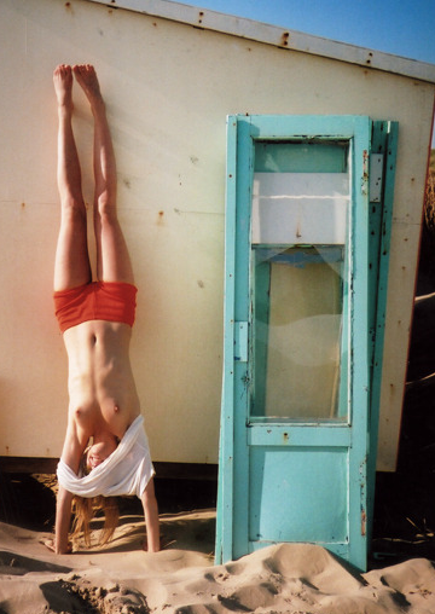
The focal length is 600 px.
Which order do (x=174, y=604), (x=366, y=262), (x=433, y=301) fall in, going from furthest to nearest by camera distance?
(x=433, y=301), (x=366, y=262), (x=174, y=604)

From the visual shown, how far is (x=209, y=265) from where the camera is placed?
3.79m

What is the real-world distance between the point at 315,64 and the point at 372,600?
293 centimetres

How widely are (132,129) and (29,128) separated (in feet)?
2.10

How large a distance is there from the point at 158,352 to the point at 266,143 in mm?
1453

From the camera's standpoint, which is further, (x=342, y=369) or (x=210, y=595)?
(x=342, y=369)

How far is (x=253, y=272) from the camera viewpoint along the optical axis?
11.3 ft

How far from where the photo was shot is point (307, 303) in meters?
3.65

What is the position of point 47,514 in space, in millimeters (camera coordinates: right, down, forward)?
(-1186, 1448, 4188)

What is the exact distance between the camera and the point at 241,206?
3.38 meters

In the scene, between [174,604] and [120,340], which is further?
[120,340]

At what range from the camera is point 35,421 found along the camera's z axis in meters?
3.94

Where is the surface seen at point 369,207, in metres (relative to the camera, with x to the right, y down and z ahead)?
(0.88, -0.58, 3.51)

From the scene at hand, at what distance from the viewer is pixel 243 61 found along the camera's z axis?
359 cm

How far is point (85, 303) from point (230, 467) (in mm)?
1278

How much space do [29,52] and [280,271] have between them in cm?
202

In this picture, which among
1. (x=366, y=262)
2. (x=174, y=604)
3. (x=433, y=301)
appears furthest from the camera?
(x=433, y=301)

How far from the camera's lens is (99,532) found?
3.90 meters

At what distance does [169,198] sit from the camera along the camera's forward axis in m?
3.72

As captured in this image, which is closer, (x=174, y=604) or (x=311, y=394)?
(x=174, y=604)

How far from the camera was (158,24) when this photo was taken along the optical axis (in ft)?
11.7

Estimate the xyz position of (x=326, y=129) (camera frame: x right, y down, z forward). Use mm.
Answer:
(610, -989, 3380)

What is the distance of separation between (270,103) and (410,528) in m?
2.84
